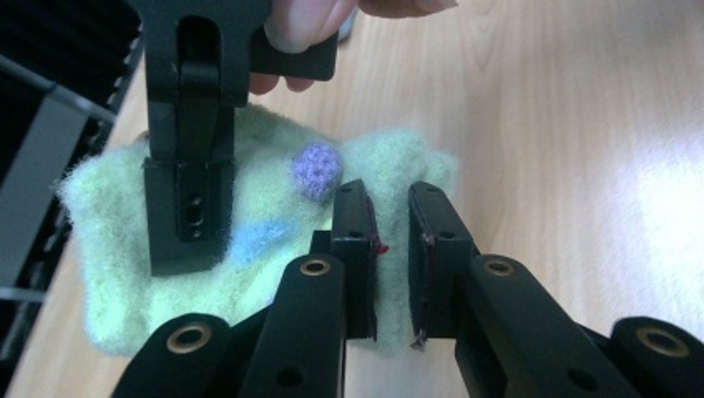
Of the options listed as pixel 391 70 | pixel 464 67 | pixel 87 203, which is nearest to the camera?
pixel 87 203

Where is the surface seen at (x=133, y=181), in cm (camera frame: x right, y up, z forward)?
(-6.8, 0.6, 11.1)

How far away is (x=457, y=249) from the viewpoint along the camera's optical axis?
75mm

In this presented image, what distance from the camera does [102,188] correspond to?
106mm

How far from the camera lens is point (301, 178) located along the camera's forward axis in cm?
10.2

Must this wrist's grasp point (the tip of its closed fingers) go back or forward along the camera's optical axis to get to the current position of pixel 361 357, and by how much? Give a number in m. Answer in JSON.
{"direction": "forward", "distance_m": 0.096}

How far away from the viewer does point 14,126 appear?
1327 mm

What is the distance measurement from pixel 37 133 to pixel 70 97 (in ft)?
0.584

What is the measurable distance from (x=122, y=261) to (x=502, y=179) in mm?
187

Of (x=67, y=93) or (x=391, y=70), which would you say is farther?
(x=67, y=93)

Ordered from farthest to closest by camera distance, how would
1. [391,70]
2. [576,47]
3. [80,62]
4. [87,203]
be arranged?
[80,62]
[391,70]
[576,47]
[87,203]

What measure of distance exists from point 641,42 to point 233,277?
0.242 meters

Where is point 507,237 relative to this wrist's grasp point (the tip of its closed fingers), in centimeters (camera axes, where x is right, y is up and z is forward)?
(7.4, -1.3, 8.1)

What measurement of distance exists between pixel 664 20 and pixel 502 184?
0.124 meters

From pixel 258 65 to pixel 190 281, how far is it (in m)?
0.062

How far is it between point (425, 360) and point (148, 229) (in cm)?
15.3

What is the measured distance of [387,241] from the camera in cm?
9.8

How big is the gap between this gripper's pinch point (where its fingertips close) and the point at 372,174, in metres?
0.016

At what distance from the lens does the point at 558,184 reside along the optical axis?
0.192 meters

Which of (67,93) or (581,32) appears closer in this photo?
(581,32)

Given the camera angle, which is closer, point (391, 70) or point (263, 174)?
point (263, 174)

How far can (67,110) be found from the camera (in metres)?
1.390

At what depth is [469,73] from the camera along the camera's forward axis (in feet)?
0.799

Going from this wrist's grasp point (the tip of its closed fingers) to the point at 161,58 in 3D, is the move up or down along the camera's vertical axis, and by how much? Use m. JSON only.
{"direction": "up", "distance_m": 0.034}

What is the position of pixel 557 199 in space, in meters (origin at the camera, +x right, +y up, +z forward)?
(0.108, 0.000, 0.189)

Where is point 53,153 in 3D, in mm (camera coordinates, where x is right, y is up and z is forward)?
(-1146, 177, 1373)

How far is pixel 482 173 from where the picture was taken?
214mm
